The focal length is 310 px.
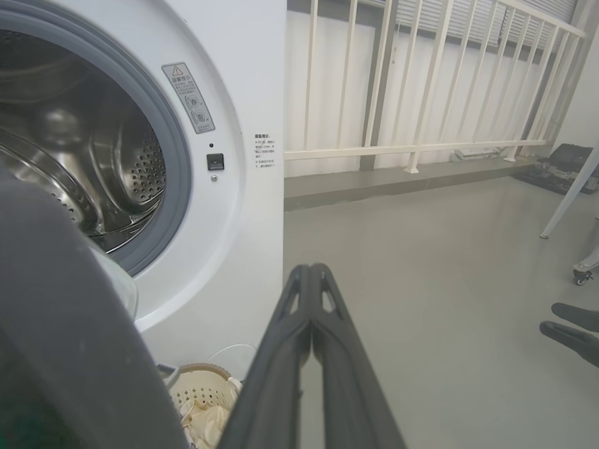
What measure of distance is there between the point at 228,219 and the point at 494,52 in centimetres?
164.9

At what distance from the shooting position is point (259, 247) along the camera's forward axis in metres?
0.47

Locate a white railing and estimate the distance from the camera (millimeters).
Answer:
(427, 94), 1371 millimeters

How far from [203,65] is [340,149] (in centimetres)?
120.8

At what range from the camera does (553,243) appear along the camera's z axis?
1.18 meters

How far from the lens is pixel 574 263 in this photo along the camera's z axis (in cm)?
105.3

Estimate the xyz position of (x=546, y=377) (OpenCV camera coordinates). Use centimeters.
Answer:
(55.2, 34.6, 65.1)

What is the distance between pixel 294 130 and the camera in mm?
1395

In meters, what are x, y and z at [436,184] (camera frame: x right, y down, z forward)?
(0.747, -0.220, 1.639)

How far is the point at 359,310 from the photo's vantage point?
32.83 inches

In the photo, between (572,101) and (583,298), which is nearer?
(583,298)

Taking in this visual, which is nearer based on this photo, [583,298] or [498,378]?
[498,378]

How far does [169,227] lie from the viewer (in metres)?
0.41

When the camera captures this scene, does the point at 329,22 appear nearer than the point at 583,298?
No

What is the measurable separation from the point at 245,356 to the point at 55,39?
51.2 centimetres

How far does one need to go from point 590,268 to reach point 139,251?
1.28 m

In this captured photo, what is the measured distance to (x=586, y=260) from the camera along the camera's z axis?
0.94 meters

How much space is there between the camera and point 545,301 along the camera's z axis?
867mm

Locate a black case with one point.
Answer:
(581, 162)
